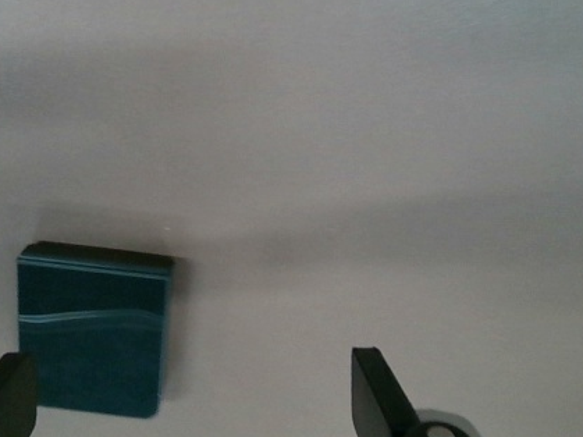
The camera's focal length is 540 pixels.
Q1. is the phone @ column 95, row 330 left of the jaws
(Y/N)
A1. Y

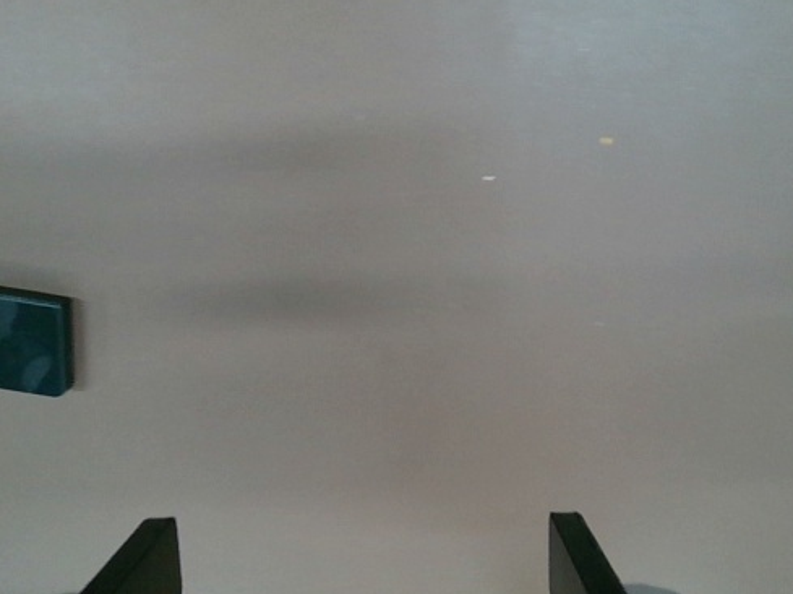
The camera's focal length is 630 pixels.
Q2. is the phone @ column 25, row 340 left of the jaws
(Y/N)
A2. Y

